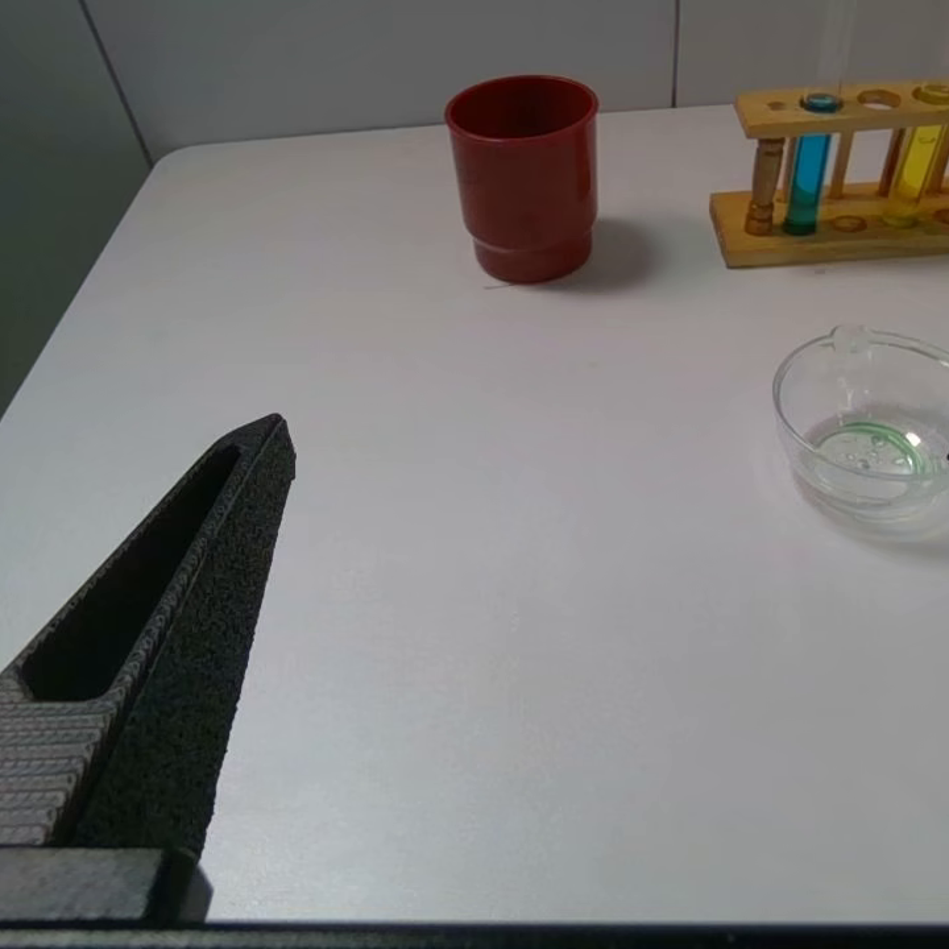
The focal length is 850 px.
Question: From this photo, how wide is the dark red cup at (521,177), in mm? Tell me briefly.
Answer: The breadth of the dark red cup at (521,177) is about 76 mm.

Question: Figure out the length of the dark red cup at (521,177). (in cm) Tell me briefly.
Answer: The actual length of the dark red cup at (521,177) is close to 11.6 cm.

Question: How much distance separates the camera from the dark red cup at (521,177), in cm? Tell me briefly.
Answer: In camera coordinates, the dark red cup at (521,177) has a depth of 43.6 cm.

